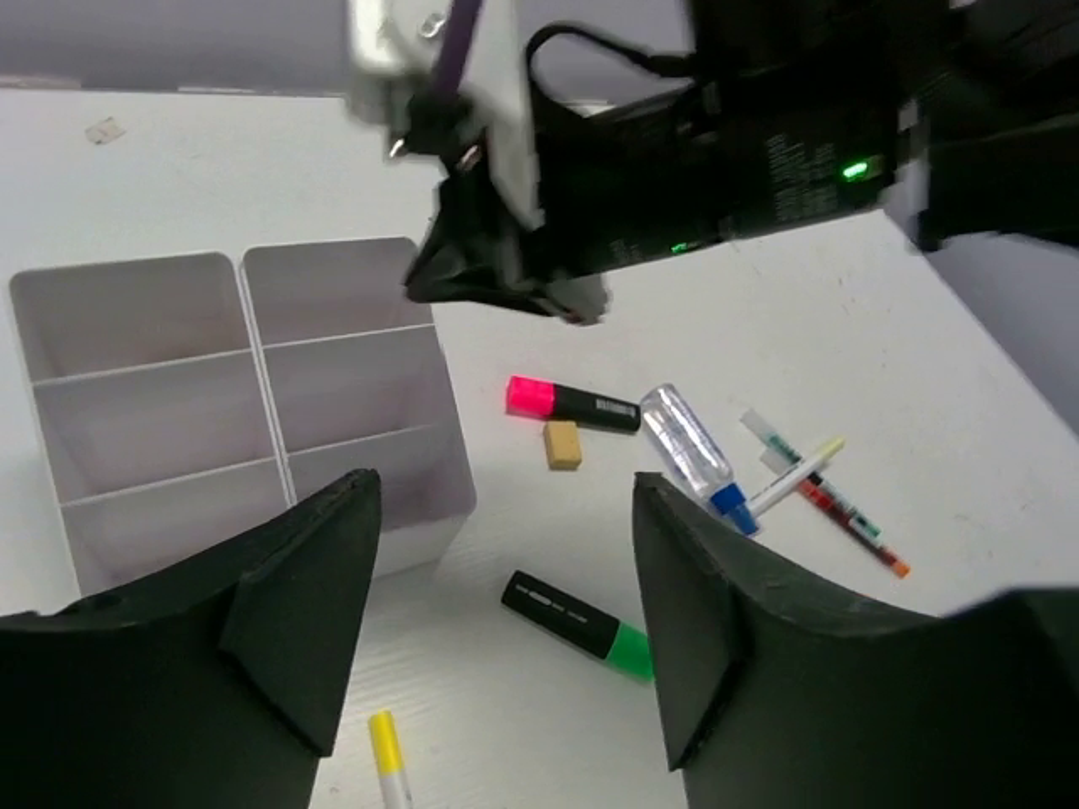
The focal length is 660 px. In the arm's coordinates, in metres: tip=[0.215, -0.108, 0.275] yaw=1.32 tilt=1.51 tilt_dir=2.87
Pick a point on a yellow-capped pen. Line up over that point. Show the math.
Yellow-capped pen: at (383, 733)
Spot straight below the gripper: (366, 713)
Error right in the image ≈ 0.010 m
Error up in the image ≈ -0.010 m
Image right, in the arm's axes = (cos(yaw), sin(yaw)) = (cos(1.32), sin(1.32)) = (0.248, 0.969)
Image up, in the arm's axes = (-sin(yaw), cos(yaw)) = (-0.969, 0.248)
Move = error right × image right + error up × image up = 0.010 × (0.248, 0.969) + (-0.010) × (-0.969, 0.248) = (0.012, 0.007) m
Goal = tip + move = (0.215, -0.108) + (0.012, 0.007) = (0.227, -0.101) m
Length of the move = √(0.012² + 0.007²) = 0.014 m
Already lined up (within 0.02 m)? 0.014 < 0.02, so yes
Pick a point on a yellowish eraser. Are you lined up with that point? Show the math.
Yellowish eraser: at (560, 433)
Spot straight below the gripper: (366, 713)
Error right in the image ≈ 0.109 m
Error up in the image ≈ 0.193 m
Image right, in the arm's axes = (cos(yaw), sin(yaw)) = (cos(1.32), sin(1.32)) = (0.248, 0.969)
Image up, in the arm's axes = (-sin(yaw), cos(yaw)) = (-0.969, 0.248)
Move = error right × image right + error up × image up = 0.109 × (0.248, 0.969) + 0.193 × (-0.969, 0.248) = (-0.160, 0.153) m
Goal = tip + move = (0.215, -0.108) + (-0.160, 0.153) = (0.055, 0.045) m
Length of the move = √((-0.160)² + 0.153²) = 0.221 m
Lined up (within 0.02 m)? 0.221 ≥ 0.02, so no
